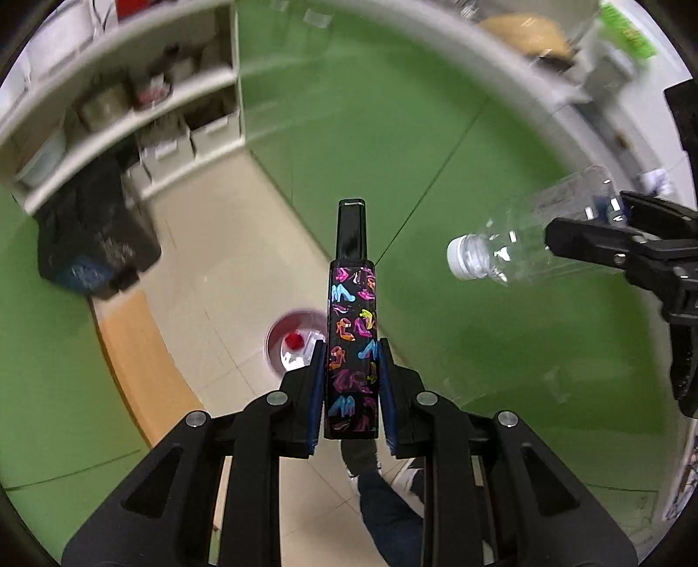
what depth is pixel [503, 373] at
Tell me briefly.
Pixel [503, 373] is at a depth of 17.2 in.
What is the true 3D distance from pixel [405, 462] to pixel [503, 373]? Tell me briefly.
The distance from pixel [405, 462] to pixel [503, 373] is 22.3 in.
Do you think pixel [242, 471] or pixel [156, 142] is closer to the camera? Use a full sentence.
Between pixel [242, 471] and pixel [156, 142], the lens is nearest to pixel [242, 471].
Report the depth value at pixel [405, 462]. Tell me briefly.
From the lens, pixel [405, 462] is about 30.1 in away.
Find the depth of pixel [462, 140]. Tell me briefly.
The image puts pixel [462, 140] at a depth of 10.5 in.
How far is pixel [317, 455] from where the picture was taken? Tell me briefly.
Pixel [317, 455] lies at roughly 29.0 in from the camera.
What's the distance from my viewpoint to pixel [141, 165]? Tell me briefly.
The camera's distance to pixel [141, 165] comes out to 27.8 in.
